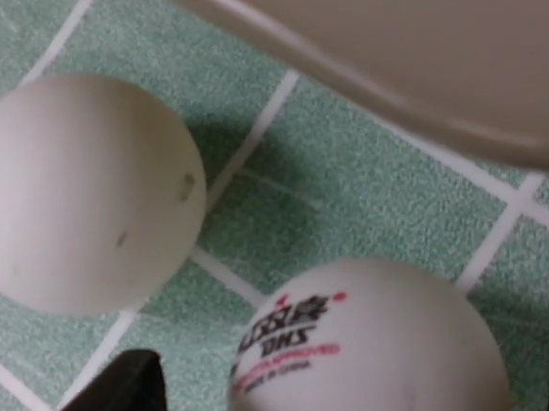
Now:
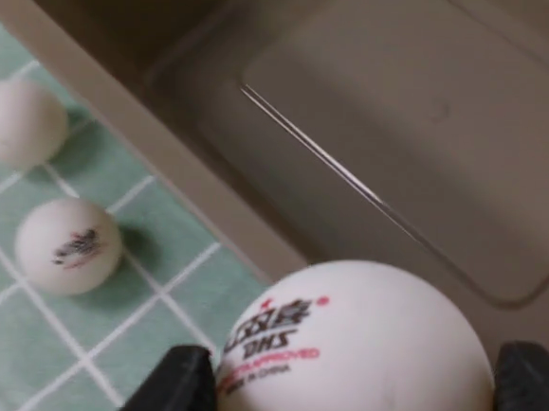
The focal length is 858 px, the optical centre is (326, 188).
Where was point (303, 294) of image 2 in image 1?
moved
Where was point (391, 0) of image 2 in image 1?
out of view
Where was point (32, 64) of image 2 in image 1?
out of view
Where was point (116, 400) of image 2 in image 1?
out of view
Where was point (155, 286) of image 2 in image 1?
out of view
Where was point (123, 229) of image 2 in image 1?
out of view
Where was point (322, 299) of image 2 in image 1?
moved
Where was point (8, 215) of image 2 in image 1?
out of view
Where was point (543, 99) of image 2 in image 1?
out of view
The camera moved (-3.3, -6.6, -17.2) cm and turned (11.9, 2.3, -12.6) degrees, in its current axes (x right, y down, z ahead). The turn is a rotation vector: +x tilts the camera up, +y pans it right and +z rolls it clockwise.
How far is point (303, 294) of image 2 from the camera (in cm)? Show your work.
Match in image 1: it moved, so can't triangulate
Depth by eye ~ 11.3 cm
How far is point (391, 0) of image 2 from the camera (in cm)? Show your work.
Match in image 1: out of view, so can't triangulate
Depth by eye ~ 41.7 cm
